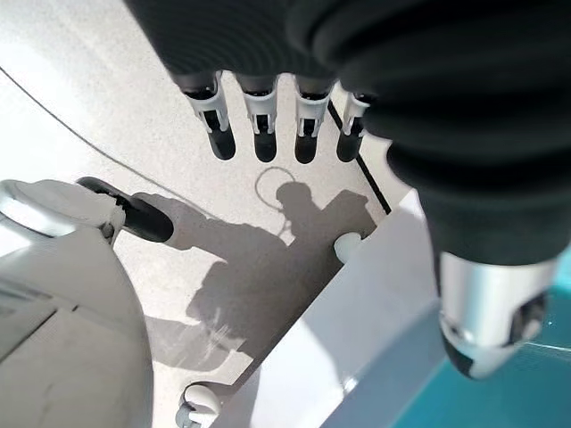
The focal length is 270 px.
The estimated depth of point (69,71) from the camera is 52 centimetres.
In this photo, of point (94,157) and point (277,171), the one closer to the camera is point (94,157).
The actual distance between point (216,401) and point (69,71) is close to 80 centimetres.
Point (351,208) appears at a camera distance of 81 centimetres.
